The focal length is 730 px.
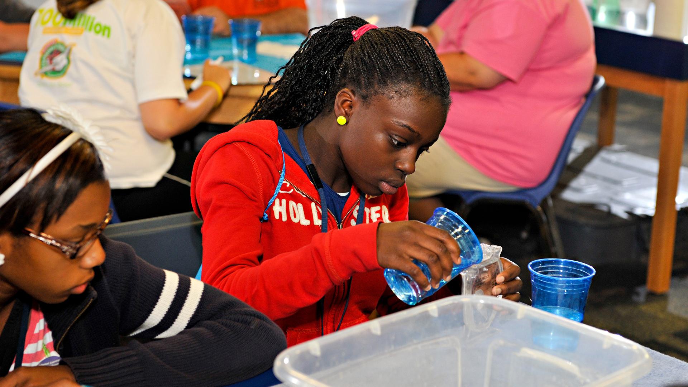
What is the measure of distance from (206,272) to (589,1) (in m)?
4.00

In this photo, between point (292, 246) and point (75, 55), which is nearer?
point (292, 246)

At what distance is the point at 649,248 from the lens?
11.0 ft

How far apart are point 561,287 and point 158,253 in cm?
87

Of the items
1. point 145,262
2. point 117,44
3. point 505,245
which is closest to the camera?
point 145,262

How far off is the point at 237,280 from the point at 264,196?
0.20 metres

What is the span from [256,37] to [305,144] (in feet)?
5.36

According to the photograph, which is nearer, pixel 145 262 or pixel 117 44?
pixel 145 262

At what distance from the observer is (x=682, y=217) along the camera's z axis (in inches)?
146

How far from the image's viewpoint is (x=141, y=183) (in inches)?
93.4

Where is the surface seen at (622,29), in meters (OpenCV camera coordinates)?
(1.20, -0.70, 3.14)

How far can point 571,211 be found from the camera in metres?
3.73

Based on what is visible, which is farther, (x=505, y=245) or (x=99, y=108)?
(x=505, y=245)

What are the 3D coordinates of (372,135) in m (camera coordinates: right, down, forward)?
(0.05, -0.10, 1.32)

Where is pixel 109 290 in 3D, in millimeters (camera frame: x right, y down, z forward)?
(-367, 152, 1144)

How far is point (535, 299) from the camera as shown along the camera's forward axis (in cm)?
118

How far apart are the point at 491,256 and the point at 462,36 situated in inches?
69.3

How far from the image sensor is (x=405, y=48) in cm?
133

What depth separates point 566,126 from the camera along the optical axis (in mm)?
2600

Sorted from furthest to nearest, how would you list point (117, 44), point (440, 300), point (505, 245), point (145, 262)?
point (505, 245), point (117, 44), point (145, 262), point (440, 300)

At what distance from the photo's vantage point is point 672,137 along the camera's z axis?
9.48 ft

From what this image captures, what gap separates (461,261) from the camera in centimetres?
103

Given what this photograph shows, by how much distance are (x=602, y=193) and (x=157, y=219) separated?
3.00 m
